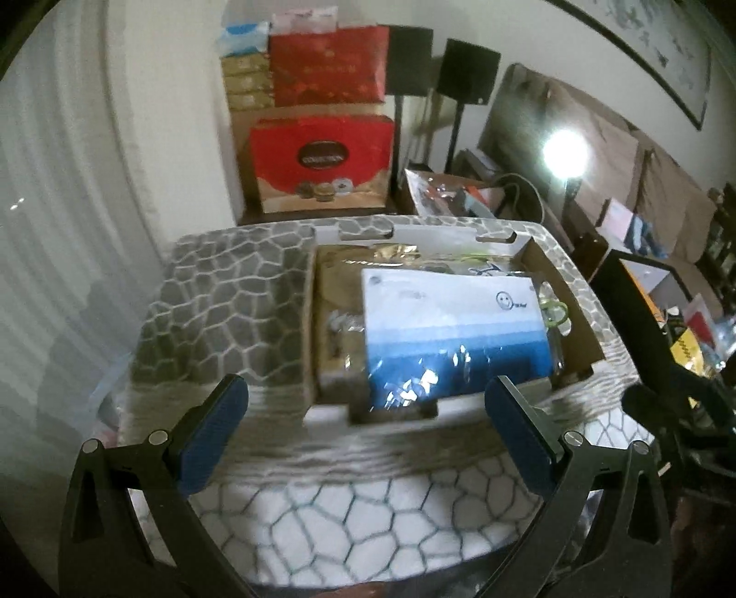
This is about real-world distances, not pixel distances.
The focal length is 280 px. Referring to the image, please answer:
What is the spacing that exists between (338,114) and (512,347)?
629 mm

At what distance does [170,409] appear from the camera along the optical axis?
0.197 metres

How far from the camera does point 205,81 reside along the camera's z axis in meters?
0.329

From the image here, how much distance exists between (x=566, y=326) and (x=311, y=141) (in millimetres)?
590

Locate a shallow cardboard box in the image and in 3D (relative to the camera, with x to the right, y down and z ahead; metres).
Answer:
(577,331), at (0.202, 0.033, 0.214)

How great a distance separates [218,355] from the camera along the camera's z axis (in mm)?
238

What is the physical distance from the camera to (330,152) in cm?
58.6

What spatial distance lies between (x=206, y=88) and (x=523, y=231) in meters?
0.599

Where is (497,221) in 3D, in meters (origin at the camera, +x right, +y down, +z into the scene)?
(0.212, -0.121, 0.411)

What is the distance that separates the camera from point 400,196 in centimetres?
74.8

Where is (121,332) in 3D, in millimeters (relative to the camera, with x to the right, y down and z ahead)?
(-429, 62, 360)

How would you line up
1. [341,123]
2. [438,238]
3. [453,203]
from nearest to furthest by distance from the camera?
[438,238] → [341,123] → [453,203]

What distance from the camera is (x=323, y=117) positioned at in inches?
21.77

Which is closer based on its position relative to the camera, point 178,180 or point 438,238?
point 438,238

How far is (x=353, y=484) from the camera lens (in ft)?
0.573

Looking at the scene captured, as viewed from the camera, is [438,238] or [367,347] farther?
[438,238]

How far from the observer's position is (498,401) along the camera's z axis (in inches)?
3.67

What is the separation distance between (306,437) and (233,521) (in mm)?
95

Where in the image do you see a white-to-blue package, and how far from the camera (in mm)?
(453, 331), 198 mm
